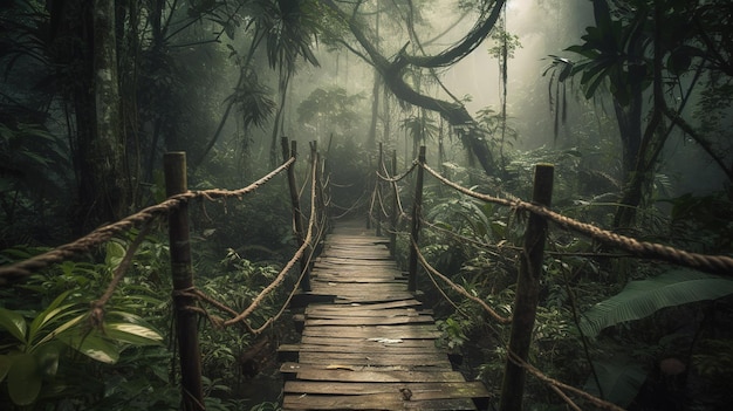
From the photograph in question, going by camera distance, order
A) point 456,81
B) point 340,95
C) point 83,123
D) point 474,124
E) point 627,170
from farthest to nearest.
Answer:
1. point 456,81
2. point 340,95
3. point 474,124
4. point 627,170
5. point 83,123

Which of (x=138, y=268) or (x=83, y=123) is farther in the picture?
(x=83, y=123)

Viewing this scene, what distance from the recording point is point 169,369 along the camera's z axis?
246 centimetres

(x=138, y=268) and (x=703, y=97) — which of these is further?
(x=703, y=97)

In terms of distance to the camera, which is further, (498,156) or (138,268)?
(498,156)

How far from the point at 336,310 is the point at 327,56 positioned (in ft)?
78.3

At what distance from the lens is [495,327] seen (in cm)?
431

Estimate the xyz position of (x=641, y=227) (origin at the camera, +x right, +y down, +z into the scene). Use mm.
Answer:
(4104, 333, 5156)

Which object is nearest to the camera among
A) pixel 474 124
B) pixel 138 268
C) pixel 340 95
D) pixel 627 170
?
pixel 138 268

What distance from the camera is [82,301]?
1748 millimetres

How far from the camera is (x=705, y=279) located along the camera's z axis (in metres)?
2.88

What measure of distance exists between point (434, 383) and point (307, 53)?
807cm

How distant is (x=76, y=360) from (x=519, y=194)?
8875 millimetres

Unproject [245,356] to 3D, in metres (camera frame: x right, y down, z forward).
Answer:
(-1.47, 1.84, 4.19)

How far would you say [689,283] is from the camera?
9.27ft

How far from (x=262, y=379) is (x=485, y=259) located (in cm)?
342

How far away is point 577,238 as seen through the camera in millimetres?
5117

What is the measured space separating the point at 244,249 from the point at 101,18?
4626mm

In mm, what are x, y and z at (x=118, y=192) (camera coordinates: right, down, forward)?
(-2964, -154, 4129)

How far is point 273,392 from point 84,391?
3.24 meters

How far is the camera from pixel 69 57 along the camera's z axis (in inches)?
171

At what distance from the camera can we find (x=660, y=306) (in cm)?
265

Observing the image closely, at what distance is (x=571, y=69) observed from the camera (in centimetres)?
560
